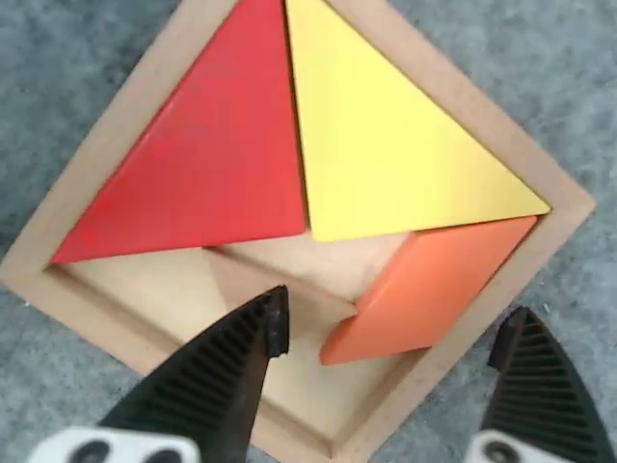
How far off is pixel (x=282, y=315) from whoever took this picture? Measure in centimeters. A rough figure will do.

12 centimeters from the camera.

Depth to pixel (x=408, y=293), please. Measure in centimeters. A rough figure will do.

Looks like 13 centimeters.

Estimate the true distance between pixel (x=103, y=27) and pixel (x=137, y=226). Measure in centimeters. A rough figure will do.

That's roughly 5 centimeters.

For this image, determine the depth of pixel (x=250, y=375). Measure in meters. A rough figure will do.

It's 0.10 meters away.

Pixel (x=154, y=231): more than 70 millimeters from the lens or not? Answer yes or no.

Yes

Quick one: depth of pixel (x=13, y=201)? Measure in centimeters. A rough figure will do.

12 centimeters, roughly.

